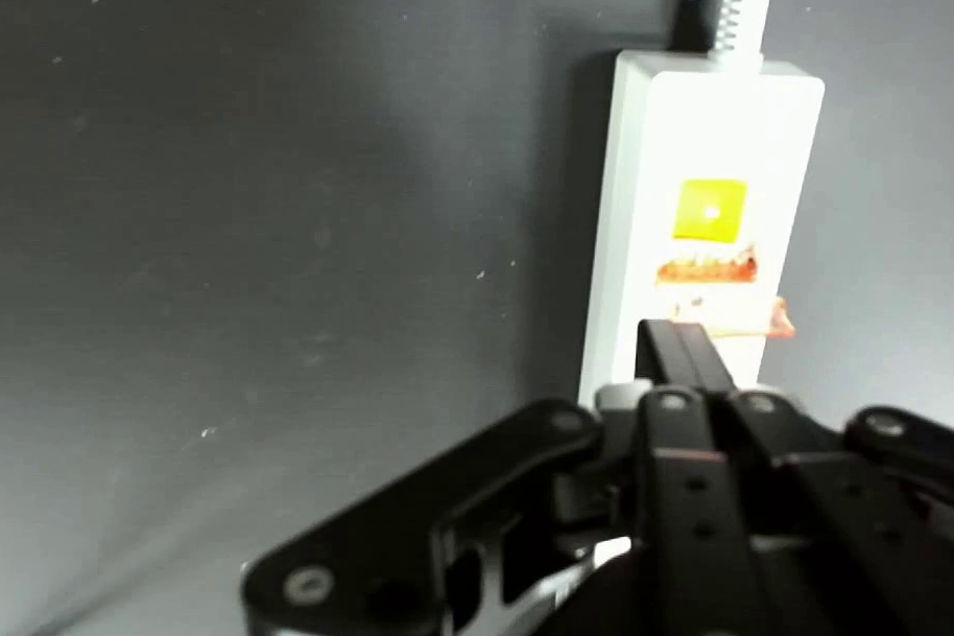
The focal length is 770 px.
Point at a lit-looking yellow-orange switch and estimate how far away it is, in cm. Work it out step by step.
Position in the image: (709, 210)
Edges: (676, 207), (742, 212)
Size in the image = √((742 - 676)² + (212 - 207)²) = 66 px
Actual size ≈ 2.0 cm
Depth = focal length × actual size / size in the image = 770 × 2.0 / 66 = 23.3 cm
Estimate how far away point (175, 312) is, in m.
0.247
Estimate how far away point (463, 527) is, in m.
0.097
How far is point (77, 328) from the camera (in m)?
0.244
